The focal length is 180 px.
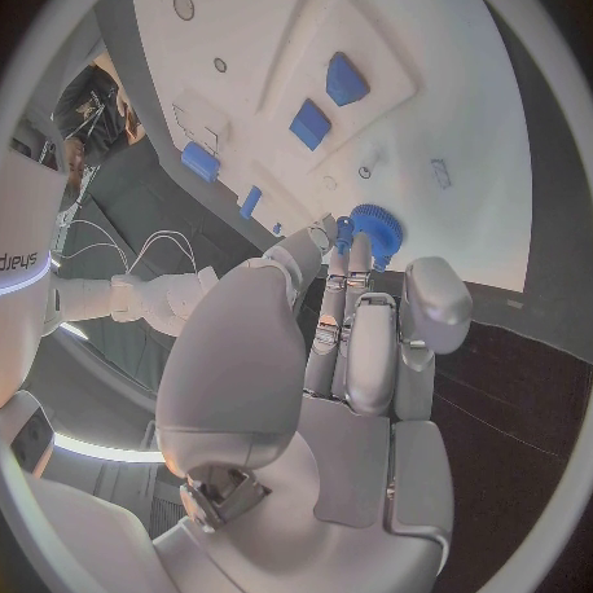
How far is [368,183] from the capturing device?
0.442 feet

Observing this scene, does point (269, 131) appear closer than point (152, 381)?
Yes

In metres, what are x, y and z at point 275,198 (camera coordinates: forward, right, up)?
(0.234, -0.030, 0.111)

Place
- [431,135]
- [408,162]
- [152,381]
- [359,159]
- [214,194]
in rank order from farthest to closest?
[152,381] → [214,194] → [359,159] → [408,162] → [431,135]

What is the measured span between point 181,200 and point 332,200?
1178 mm

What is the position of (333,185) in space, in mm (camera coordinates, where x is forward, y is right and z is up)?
(165, 38, 91)

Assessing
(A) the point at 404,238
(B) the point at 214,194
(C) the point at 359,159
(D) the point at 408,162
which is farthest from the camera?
(B) the point at 214,194

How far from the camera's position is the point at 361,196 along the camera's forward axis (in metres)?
0.154

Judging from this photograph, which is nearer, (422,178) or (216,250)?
(422,178)

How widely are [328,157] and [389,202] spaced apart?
63 millimetres

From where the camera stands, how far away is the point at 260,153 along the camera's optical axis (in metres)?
0.175

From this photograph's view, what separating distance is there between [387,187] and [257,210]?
241 millimetres

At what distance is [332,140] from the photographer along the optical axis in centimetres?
10.9

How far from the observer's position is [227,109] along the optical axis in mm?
131

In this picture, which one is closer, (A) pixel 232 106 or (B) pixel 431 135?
(B) pixel 431 135

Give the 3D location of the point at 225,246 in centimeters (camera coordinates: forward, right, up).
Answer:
(108.8, -46.6, 26.3)

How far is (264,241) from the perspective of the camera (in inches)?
23.00

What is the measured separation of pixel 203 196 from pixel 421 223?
60.3cm

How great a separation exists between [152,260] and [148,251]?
0.176ft

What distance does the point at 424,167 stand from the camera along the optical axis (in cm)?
8.9

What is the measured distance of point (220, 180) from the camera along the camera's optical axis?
31.2 cm

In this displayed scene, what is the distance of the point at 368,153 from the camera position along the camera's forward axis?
0.356 ft

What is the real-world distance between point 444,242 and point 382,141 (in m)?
0.096
